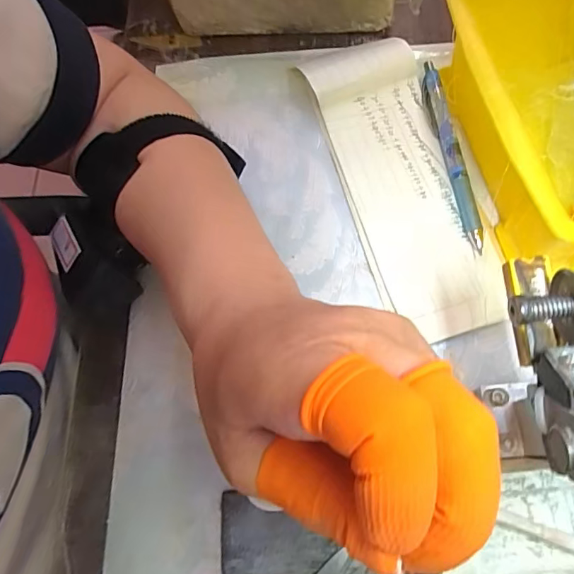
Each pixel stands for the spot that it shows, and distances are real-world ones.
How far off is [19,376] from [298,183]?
18.3 centimetres

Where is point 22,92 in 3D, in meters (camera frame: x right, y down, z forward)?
(-0.108, -0.083, 0.210)

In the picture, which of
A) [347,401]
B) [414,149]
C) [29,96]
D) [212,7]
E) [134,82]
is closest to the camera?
[347,401]

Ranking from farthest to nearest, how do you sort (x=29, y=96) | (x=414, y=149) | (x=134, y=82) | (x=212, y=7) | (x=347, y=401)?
(x=212, y=7) → (x=414, y=149) → (x=134, y=82) → (x=29, y=96) → (x=347, y=401)

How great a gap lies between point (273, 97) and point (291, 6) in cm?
6.8

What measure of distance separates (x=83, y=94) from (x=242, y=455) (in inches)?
8.15

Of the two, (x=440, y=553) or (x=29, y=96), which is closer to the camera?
(x=440, y=553)

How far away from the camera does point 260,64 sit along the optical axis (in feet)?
1.157

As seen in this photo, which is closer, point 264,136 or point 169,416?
point 169,416

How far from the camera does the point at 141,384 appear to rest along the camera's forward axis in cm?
28.0

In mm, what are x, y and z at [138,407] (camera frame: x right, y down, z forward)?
(-77, 64, 275)

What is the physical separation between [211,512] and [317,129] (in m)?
0.241

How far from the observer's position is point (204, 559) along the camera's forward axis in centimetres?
24.6

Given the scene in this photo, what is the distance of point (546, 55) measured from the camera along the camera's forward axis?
293mm

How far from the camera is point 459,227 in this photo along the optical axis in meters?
0.282

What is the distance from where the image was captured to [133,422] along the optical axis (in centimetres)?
27.3

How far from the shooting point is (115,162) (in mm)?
252

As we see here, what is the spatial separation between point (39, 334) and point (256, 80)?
8.94 inches

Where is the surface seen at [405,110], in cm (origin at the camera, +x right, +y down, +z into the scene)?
(8.7, -12.8, 31.9)

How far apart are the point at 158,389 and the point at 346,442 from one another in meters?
0.198

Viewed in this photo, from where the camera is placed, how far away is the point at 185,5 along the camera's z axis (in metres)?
0.339

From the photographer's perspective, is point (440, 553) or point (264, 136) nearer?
point (440, 553)

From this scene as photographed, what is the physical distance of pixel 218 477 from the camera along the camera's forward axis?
25.6cm
